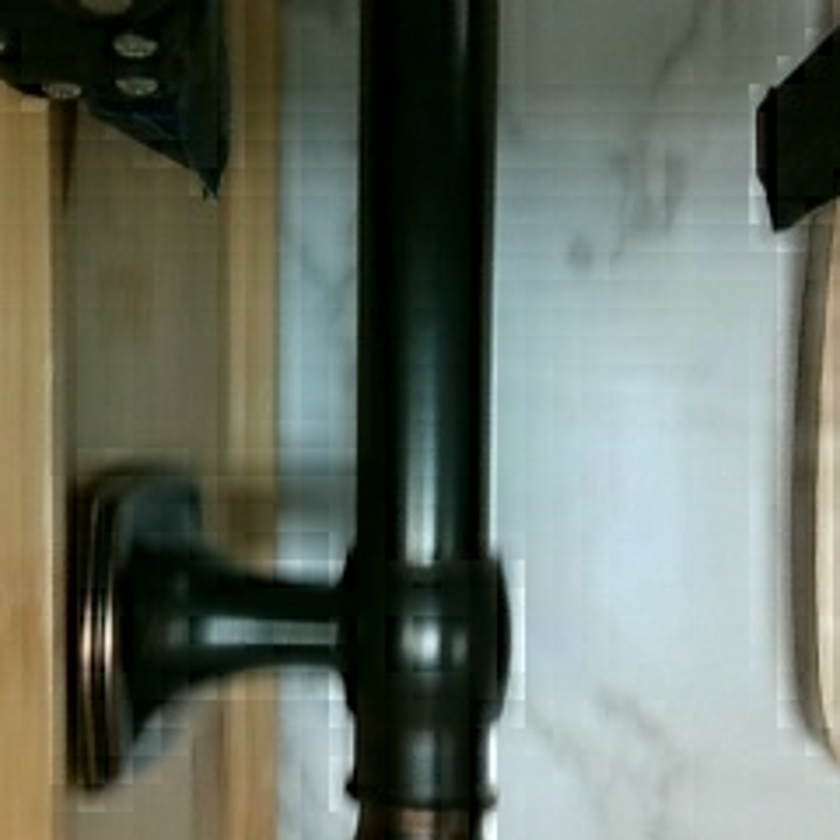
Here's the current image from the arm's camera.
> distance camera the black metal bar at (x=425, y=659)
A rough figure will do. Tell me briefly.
164 mm or so.
